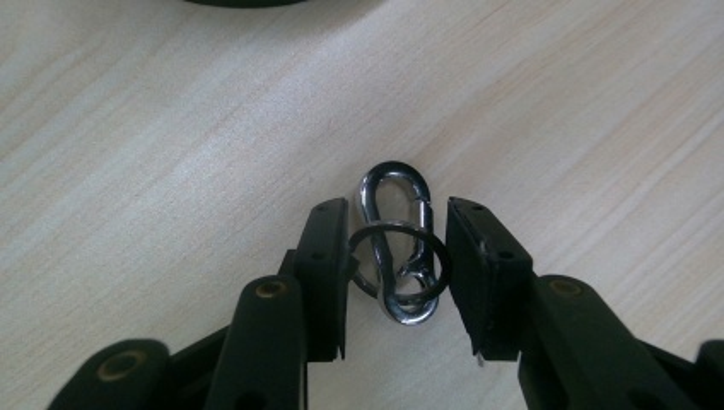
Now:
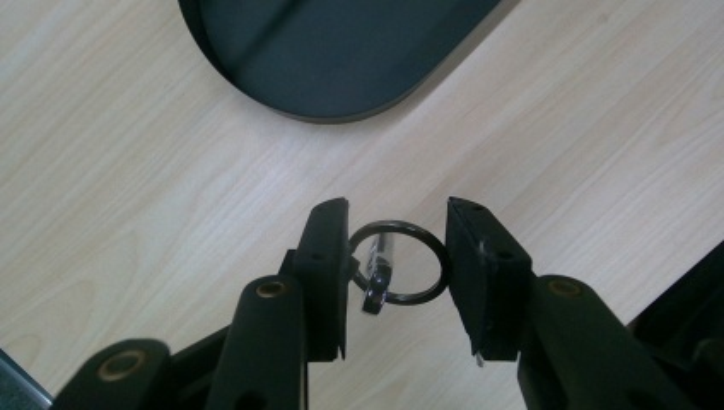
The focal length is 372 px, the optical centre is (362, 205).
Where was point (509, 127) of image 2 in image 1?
[556, 51]
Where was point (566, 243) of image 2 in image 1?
[629, 261]
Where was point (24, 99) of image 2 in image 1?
out of view
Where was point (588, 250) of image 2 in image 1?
[661, 274]
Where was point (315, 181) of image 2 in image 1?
[185, 121]
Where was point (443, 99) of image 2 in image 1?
out of view
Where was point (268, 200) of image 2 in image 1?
[82, 153]
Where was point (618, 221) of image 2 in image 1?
[711, 228]
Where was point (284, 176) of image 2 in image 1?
[118, 105]
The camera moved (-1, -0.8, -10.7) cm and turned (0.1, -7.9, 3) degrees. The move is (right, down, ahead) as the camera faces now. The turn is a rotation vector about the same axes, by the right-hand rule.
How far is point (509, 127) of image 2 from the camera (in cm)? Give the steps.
In image 1: (556, 51)
Lens distortion: small
Corrected for the turn = (556, 51) rotated by (-0.1, 7.9, -3) degrees = (617, 26)
Shift in x = 617 - 509 = 108 px
Pixels from centre = 617 - 362 = 255 px
Depth = (focal length * move right - pixels from centre * move ahead) / shift = (372 * (-1) - 255 * (-10.7)) / 108 = (-372 - (-2728.5)) / 108 = 2356.5 / 108 = 21.8 cm
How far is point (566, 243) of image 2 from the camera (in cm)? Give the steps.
In image 1: (629, 261)
Lens distortion: small
Corrected for the turn = (629, 261) rotated by (-0.1, 7.9, -3) degrees = (719, 251)
Shift in x = 719 - 566 = 153 px
Pixels from centre = 719 - 362 = 357 px
Depth = (focal length * move right - pixels from centre * move ahead) / shift = (372 * (-1) - 357 * (-10.7)) / 153 = (-372 - (-3819.9)) / 153 = 3447.9 / 153 = 22.5 cm
